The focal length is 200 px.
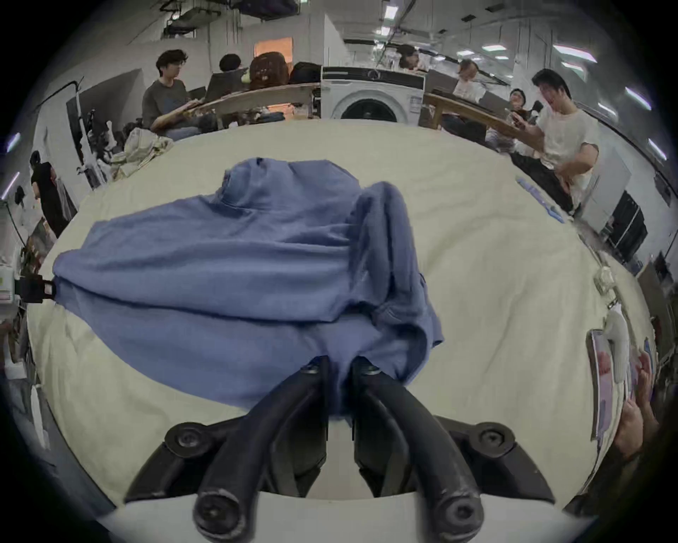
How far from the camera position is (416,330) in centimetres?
11.8

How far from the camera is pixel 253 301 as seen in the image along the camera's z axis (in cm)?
12.7

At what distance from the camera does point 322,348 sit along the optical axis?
0.382 feet

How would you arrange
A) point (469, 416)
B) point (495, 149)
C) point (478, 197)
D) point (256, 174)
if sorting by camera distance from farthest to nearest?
point (495, 149) → point (478, 197) → point (256, 174) → point (469, 416)

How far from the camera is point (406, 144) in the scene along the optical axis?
1.339 feet

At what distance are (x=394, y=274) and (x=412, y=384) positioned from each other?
0.07m

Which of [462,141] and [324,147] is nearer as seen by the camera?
[324,147]

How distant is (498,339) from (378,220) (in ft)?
0.47

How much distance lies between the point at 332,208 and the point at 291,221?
0.135ft

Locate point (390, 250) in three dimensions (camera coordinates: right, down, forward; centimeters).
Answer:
(3.5, -1.4, 13.2)

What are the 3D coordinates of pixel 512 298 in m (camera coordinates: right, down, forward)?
(0.177, 0.027, 0.153)

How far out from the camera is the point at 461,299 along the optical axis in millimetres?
153

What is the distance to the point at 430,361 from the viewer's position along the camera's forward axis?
0.12 meters

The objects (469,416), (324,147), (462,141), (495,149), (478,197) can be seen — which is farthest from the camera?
(495,149)

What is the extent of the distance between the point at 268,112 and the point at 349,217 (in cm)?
205.7

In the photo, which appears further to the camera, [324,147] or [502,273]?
[324,147]

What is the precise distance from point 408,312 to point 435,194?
213mm

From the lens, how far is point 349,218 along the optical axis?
17.0 centimetres

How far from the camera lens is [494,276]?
0.17m

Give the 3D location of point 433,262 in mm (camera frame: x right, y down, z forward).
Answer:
(90, -8, 177)

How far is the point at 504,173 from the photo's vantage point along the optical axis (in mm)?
393

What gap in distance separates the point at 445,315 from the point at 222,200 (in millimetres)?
250

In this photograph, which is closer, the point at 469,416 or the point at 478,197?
the point at 469,416
